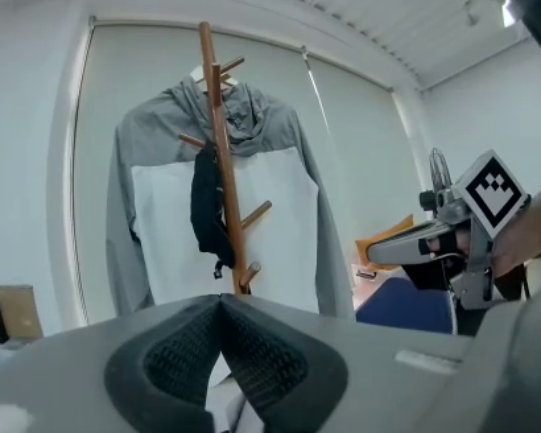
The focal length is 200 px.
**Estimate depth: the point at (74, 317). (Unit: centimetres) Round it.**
About 52 centimetres.

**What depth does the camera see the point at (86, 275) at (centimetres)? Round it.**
About 62 centimetres.

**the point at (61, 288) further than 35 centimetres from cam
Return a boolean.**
True

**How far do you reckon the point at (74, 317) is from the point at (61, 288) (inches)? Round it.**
About 6 inches.

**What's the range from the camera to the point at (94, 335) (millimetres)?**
About 53 millimetres.

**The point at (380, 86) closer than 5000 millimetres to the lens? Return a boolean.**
True

